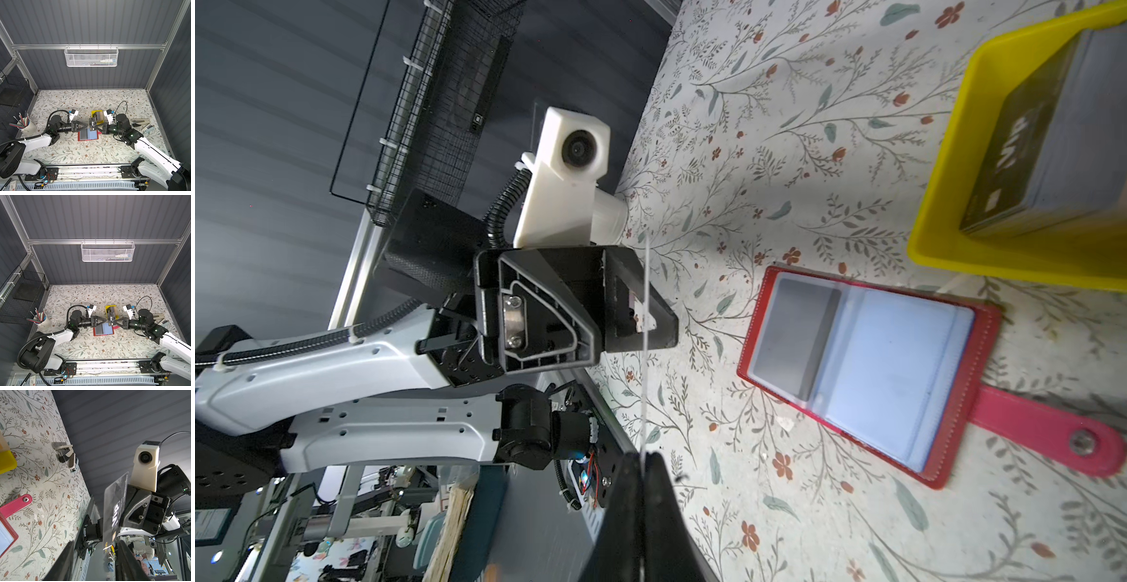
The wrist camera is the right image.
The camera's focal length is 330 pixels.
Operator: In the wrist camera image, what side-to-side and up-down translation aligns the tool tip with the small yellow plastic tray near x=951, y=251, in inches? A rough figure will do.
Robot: Right 7 in, up 1 in
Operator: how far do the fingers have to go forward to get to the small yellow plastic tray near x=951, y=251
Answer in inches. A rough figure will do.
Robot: 5 in
